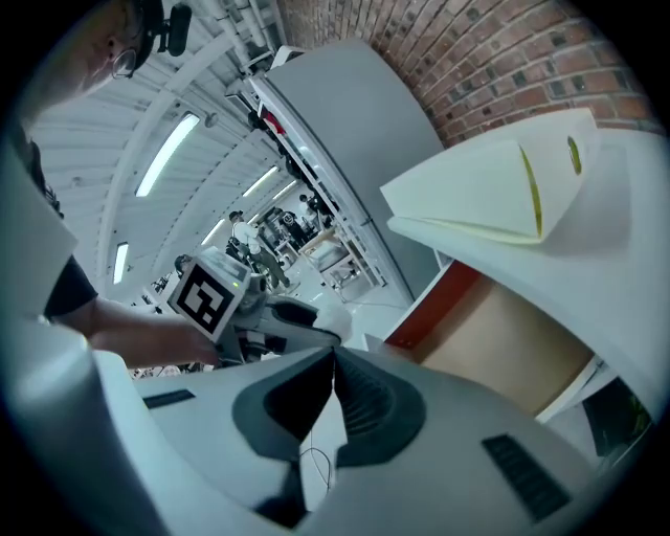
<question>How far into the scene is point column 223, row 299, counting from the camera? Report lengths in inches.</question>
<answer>About 5.1 in</answer>
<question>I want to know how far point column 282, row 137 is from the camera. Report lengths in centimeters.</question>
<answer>About 87.6 cm</answer>
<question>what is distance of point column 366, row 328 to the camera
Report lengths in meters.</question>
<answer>About 1.140 m</answer>
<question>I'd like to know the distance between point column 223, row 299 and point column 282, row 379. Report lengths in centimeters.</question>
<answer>About 10.9 cm</answer>
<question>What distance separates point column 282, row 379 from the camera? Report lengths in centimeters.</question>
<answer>About 6.3 cm</answer>
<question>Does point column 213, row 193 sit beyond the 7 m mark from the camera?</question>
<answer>No</answer>
